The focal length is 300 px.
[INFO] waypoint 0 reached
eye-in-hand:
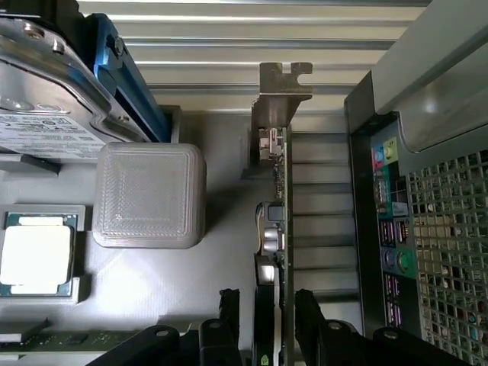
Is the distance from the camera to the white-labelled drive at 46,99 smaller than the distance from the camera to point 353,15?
Yep.
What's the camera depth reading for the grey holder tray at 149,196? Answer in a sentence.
The grey holder tray at 149,196 is at a depth of 0.077 m.
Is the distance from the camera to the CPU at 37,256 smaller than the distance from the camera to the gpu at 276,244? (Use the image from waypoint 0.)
Nope.
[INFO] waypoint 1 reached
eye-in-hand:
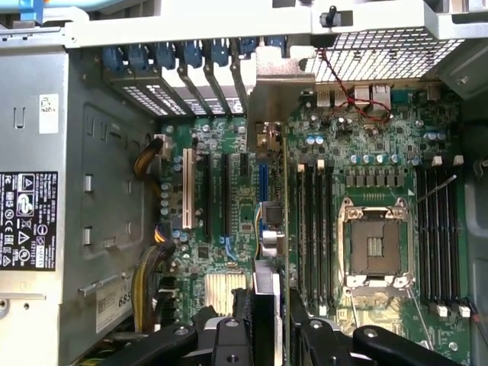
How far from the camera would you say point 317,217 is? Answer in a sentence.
The camera is separated from point 317,217 by 0.317 m.
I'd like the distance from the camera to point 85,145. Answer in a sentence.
Measured from the camera, point 85,145 is 0.215 m away.
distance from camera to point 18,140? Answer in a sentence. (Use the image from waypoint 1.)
Point 18,140 sits 0.196 m from the camera.
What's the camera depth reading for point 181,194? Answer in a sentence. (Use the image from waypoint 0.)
Along the camera's viewing axis, point 181,194 is 0.077 m out.
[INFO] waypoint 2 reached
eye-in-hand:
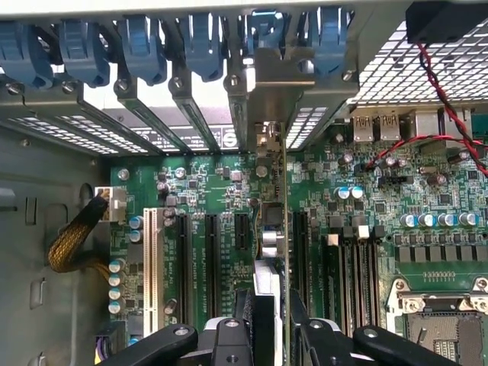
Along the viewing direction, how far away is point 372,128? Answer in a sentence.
Point 372,128 has a depth from the camera of 0.208 m.
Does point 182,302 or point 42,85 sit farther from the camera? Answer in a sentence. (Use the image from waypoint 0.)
Of the pair point 182,302 and point 42,85, the one farther out is point 182,302.
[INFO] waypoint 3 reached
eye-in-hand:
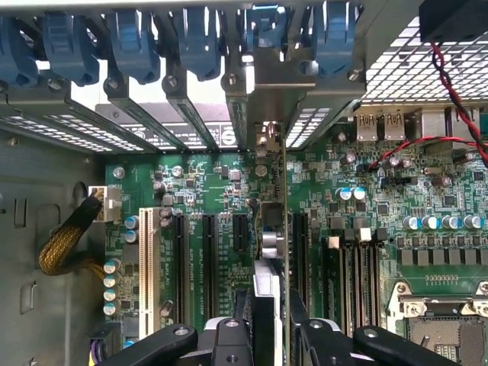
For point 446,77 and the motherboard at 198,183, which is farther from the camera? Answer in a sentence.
Of point 446,77 and the motherboard at 198,183, the more distant from the viewpoint is the motherboard at 198,183.
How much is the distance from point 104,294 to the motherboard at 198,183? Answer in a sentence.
Point 104,294 and the motherboard at 198,183 are 0.107 m apart.
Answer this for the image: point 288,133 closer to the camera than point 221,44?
Nope.
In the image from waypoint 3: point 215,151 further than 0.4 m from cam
Nope.
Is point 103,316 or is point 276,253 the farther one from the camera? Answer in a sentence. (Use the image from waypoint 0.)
When point 103,316 and point 276,253 are compared by camera distance, the farther is point 103,316.
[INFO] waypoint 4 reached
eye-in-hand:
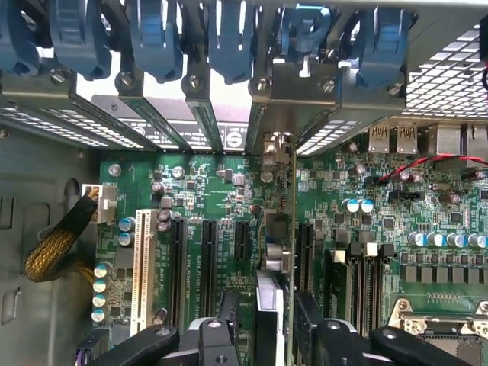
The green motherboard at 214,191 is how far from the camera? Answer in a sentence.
The green motherboard at 214,191 has a depth from the camera of 0.199 m.
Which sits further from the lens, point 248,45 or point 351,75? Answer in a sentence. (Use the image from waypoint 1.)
Of point 351,75 and point 248,45, the camera is farther from point 351,75.
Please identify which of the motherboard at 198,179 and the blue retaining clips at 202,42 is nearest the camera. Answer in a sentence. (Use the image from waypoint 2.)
From the camera's viewpoint, the closer of the motherboard at 198,179 and the blue retaining clips at 202,42 is the blue retaining clips.
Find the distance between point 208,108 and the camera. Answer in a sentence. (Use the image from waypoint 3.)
Measured from the camera, point 208,108 is 0.210 m away.
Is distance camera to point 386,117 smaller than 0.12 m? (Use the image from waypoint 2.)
Nope.
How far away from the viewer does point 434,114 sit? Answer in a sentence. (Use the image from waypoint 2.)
Looking through the camera, point 434,114 is about 0.187 m away.
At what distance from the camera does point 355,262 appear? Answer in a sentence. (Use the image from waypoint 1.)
Judging by eye, point 355,262 is 0.312 m from the camera.
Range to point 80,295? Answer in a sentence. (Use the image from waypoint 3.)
The scene depth at point 80,295 is 0.190 m.
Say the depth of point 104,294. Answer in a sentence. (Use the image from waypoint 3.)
Point 104,294 sits 0.216 m from the camera.
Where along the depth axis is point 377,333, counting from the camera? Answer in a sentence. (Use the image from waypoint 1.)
Measured from the camera, point 377,333 is 0.090 m away.
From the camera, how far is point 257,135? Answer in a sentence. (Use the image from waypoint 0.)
In camera coordinates, point 257,135 has a depth of 0.158 m.
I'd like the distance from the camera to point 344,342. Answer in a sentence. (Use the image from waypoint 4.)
The distance from the camera to point 344,342 is 0.086 m.
